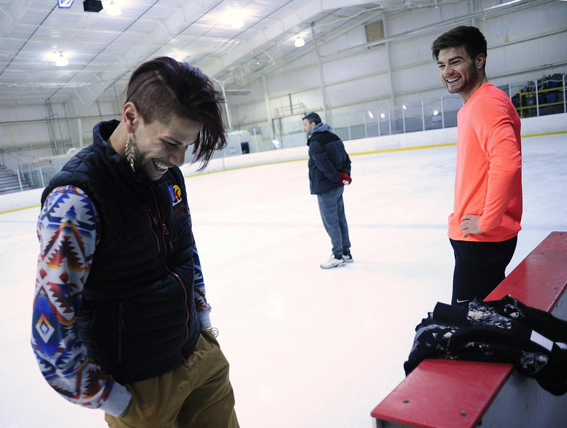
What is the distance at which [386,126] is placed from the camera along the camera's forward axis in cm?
1702

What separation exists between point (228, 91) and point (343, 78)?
23.4 ft

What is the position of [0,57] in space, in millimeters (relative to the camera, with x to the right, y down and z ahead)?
(-10403, -5753, 16203)

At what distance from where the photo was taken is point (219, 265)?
4758mm

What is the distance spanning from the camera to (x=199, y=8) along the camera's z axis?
595 inches

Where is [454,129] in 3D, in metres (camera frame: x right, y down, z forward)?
(5.65, -2.77, 14.54)

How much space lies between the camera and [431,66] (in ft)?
65.4

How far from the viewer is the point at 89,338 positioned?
1023 millimetres

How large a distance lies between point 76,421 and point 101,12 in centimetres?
1501

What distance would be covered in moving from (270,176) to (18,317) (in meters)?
9.60

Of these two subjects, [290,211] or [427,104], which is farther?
[427,104]

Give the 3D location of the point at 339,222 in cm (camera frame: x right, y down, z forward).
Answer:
(54, 9, 429)

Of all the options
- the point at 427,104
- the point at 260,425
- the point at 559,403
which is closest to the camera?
the point at 559,403

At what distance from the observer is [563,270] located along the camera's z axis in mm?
2020

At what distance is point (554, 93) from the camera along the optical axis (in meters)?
13.5

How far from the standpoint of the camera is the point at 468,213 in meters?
1.84

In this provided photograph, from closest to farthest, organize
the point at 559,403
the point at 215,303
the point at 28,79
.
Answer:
the point at 559,403
the point at 215,303
the point at 28,79

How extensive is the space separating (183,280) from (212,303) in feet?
8.45

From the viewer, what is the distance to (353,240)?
16.3ft

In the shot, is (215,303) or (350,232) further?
(350,232)

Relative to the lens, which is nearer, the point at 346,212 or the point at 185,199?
the point at 185,199

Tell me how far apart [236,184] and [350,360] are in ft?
33.2

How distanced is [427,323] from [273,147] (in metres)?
19.0
